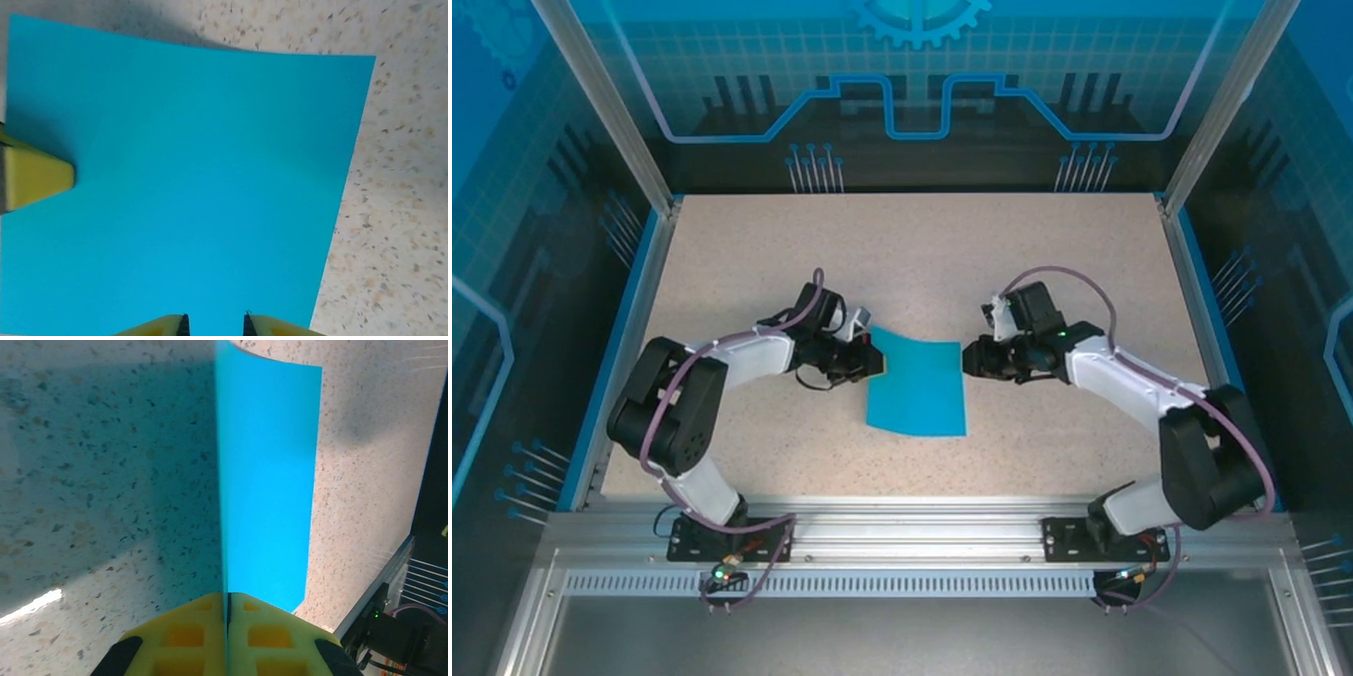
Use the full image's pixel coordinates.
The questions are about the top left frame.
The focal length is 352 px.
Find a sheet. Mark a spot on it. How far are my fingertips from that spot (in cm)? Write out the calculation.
Where the fingertips would meet: pixel (216, 331), depth: about 9.3 cm
Sheet: pixel (182, 180), depth: about 20.7 cm
Forward = object depth - fingertip depth = 20.7 - 9.3 = 11.4 cm
Right of the fingertips: about -1.8 cm
Down from the fingertips: about -4.7 cm
Distance = sqrt(forward^2 + right^2 + down^2) = sqrt(11.4^2 + (-1.8)^2 + (-4.7)^2) = 12.5 cm
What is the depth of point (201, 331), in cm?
21.0
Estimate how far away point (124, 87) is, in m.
0.201
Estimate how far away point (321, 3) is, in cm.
16.6
